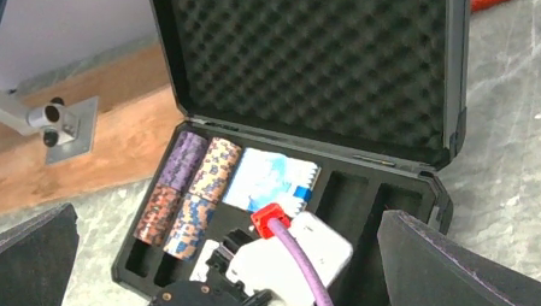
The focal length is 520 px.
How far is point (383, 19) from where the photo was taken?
44.4cm

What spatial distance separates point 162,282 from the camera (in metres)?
0.574

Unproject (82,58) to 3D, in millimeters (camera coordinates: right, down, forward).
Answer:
(-330, -165, 898)

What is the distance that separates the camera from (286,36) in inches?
20.19

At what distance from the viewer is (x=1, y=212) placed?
82.0cm

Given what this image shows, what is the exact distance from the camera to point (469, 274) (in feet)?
0.312

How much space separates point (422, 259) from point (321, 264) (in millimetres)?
205

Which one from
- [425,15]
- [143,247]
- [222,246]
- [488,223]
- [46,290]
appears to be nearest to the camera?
[46,290]

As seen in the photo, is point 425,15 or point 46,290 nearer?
point 46,290

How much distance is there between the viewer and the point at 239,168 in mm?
559

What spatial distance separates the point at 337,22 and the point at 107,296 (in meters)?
0.445

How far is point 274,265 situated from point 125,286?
326 mm

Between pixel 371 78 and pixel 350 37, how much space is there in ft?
0.138

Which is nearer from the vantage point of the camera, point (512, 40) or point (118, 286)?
point (512, 40)

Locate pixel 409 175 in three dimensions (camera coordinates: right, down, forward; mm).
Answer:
(124, 20, 476)

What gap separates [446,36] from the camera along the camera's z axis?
1.329ft

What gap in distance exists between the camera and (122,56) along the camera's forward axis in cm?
83.9

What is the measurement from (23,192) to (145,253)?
1.055ft

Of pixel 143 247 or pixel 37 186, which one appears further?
pixel 37 186

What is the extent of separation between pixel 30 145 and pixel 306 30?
1.863 ft

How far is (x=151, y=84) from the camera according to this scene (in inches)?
29.96

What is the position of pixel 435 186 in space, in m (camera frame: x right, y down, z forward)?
(0.142, 0.029, 0.461)

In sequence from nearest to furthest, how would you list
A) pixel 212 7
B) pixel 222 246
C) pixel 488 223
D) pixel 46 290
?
1. pixel 46 290
2. pixel 222 246
3. pixel 488 223
4. pixel 212 7
